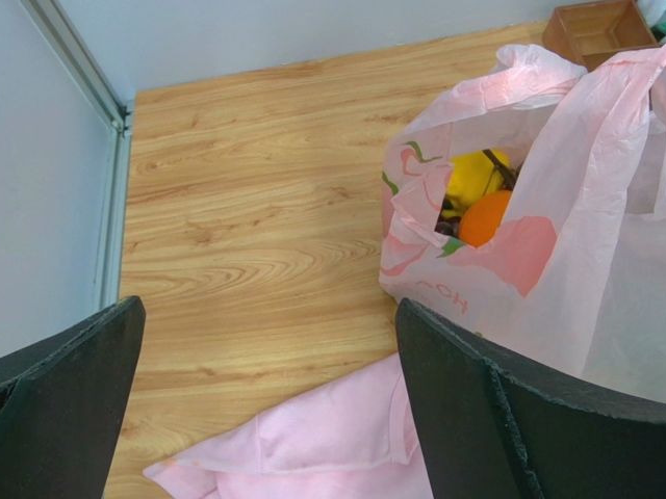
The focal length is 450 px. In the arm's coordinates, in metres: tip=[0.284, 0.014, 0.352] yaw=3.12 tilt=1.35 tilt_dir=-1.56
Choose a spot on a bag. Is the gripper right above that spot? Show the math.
Bag: pixel (581, 290)
Where the gripper would land: (327, 422)
Gap right in the image ≈ 0.150 m
Gap up in the image ≈ 0.039 m
Image right, in the arm's axes = (cos(yaw), sin(yaw)) = (cos(3.12), sin(3.12)) = (-1.000, 0.022)
Image up, in the arm's axes = (-sin(yaw), cos(yaw)) = (-0.022, -1.000)
Move = gap right * image right + gap up * image up = 0.150 * (-1.000, 0.022) + 0.039 * (-0.022, -1.000) = (-0.151, -0.036) m
New position = tip + move = (0.284, 0.014) + (-0.151, -0.036) = (0.133, -0.022) m
Length of the move = sqrt((-0.151)^2 + (-0.036)^2) = 0.155 m
Lined up (within 0.02 m)? 0.155 >= 0.02, so no
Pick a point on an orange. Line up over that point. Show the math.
Orange: pixel (479, 224)
Where the gripper would land: (327, 422)
Gap right in the image ≈ 0.156 m
Gap up in the image ≈ 0.166 m
Image right, in the arm's axes = (cos(yaw), sin(yaw)) = (cos(3.12), sin(3.12)) = (-1.000, 0.022)
Image up, in the arm's axes = (-sin(yaw), cos(yaw)) = (-0.022, -1.000)
Move = gap right * image right + gap up * image up = 0.156 * (-1.000, 0.022) + 0.166 * (-0.022, -1.000) = (-0.160, -0.163) m
New position = tip + move = (0.284, 0.014) + (-0.160, -0.163) = (0.124, -0.149) m
Length of the move = sqrt((-0.160)^2 + (-0.163)^2) = 0.228 m
Lined up already (within 0.02 m)? 0.228 >= 0.02, so no
